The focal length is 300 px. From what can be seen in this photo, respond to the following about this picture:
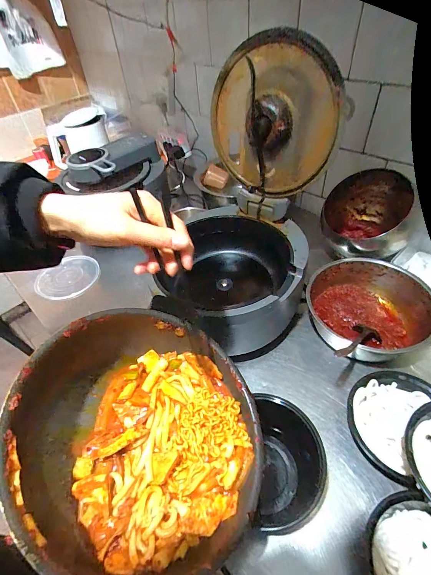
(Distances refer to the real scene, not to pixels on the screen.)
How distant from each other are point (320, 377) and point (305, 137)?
45.6cm

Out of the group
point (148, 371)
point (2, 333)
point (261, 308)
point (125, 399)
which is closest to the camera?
point (125, 399)

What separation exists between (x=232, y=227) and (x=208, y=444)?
0.492 m

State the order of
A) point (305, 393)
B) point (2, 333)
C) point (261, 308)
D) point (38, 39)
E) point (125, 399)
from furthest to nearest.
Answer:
1. point (2, 333)
2. point (38, 39)
3. point (305, 393)
4. point (261, 308)
5. point (125, 399)

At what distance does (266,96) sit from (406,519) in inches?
27.60

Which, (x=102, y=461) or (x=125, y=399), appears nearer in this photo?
(x=102, y=461)

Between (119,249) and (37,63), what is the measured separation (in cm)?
110.8

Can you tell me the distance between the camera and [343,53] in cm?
66.9

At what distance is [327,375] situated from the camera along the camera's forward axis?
59.5 cm

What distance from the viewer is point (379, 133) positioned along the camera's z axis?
73.3cm

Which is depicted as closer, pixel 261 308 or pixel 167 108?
pixel 261 308

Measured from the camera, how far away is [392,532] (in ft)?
1.329

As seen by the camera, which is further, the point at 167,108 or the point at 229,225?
the point at 167,108

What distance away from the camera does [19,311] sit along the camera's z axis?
6.145ft

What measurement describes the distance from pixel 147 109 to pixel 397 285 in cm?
110.3

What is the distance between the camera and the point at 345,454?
49.8 centimetres

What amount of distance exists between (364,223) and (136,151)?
0.698m

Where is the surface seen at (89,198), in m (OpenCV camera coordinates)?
(-0.131, -0.093, 0.315)

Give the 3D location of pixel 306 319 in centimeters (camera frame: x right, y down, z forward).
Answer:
(21.8, 7.6, 72.3)

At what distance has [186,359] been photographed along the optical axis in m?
0.438

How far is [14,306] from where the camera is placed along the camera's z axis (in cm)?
180.7

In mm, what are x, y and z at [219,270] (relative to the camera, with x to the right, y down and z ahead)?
(11, -43, 765)

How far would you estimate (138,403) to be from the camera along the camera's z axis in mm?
384
